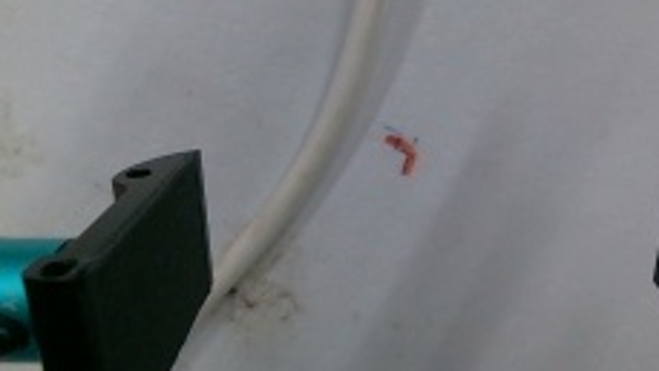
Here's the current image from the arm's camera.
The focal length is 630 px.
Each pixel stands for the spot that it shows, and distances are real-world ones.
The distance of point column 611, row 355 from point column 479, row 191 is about 5 centimetres.
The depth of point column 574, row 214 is 16 centimetres.
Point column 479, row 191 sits 16 centimetres from the camera.
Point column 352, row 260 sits 16 centimetres from the camera.
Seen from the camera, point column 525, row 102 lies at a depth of 16 centimetres.
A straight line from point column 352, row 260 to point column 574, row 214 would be 6 centimetres long.
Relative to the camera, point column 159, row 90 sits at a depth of 17 centimetres.
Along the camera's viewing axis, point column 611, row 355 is 16 centimetres out.
